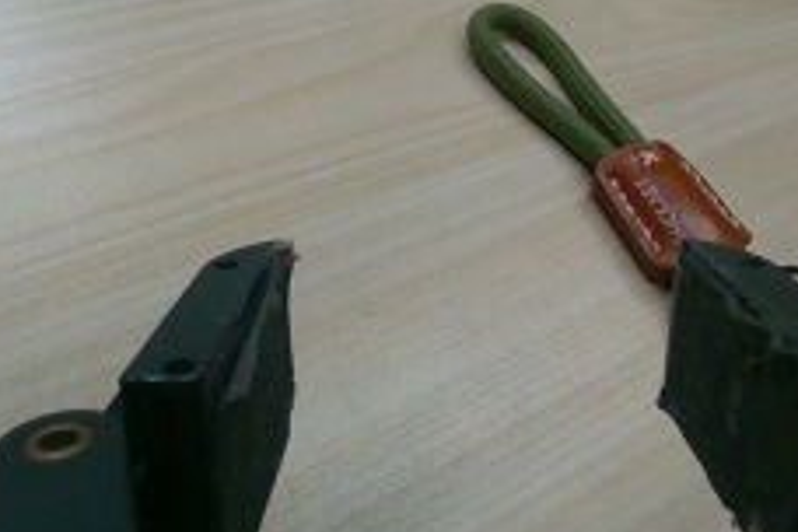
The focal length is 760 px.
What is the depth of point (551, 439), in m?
0.140
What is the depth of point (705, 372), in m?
0.089
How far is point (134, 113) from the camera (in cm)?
17.6
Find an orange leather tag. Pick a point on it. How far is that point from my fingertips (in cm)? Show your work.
Where the fingertips would meet: at (484, 292), depth ~ 11.4 cm
Orange leather tag: at (663, 204), depth ~ 17.1 cm
Forward = object depth - fingertip depth = 17.1 - 11.4 = 5.7 cm
Right of the fingertips ~ 4.5 cm
Down from the fingertips ~ -1.6 cm
Total distance = sqrt(forward**2 + right**2 + down**2) = sqrt(5.7**2 + 4.5**2 + (-1.6)**2) = 7.4 cm
